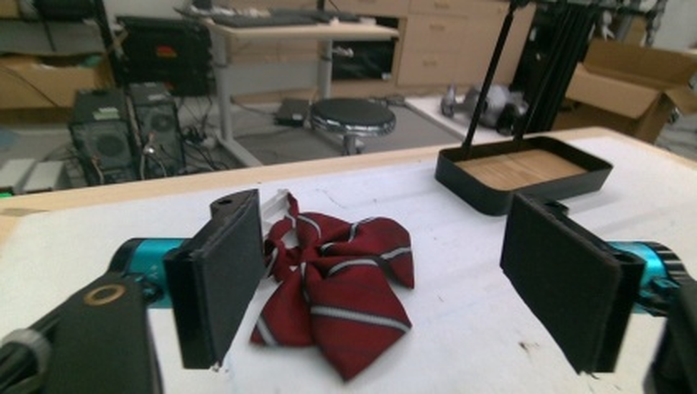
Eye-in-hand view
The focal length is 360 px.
Q: Give a pixel on the cloth, and its distance along the optical axis in millimeters. Answer "skip" if you can't see it.
A: <337, 284>, 220 millimeters
Q: What distance is point <536, 41> from the camera at?
A: About 3258 millimeters.
Q: What depth does the camera see point <484, 120> at?
A: About 2437 millimeters.
